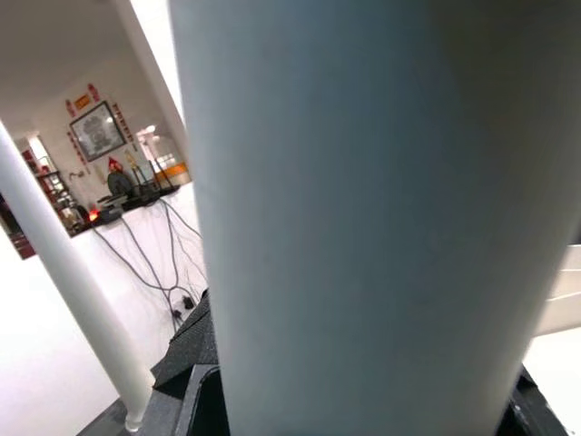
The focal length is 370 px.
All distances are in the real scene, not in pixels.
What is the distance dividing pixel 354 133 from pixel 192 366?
5.1 centimetres

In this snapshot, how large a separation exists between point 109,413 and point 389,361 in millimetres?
587

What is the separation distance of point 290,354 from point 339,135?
3.3 centimetres

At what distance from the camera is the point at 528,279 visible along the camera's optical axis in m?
0.050

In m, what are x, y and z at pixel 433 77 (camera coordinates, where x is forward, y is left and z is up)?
(0.039, -0.015, 0.014)

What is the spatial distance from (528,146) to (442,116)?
0.44 inches

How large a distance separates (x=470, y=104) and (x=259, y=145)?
0.024m

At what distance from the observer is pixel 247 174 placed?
4.7 cm

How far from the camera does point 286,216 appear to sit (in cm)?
4.7

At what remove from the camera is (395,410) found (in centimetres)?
5.7

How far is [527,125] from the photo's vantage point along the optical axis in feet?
0.134

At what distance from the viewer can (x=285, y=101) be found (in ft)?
0.138

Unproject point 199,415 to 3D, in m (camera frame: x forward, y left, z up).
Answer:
(0.061, 0.015, -0.034)

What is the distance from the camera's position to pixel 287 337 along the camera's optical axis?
54 mm

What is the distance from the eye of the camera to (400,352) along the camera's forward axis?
5.2cm

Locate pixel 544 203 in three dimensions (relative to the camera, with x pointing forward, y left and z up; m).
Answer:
(0.045, -0.032, 0.001)

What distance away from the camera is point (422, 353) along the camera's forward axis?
52mm

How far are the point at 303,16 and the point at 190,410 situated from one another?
0.061 metres
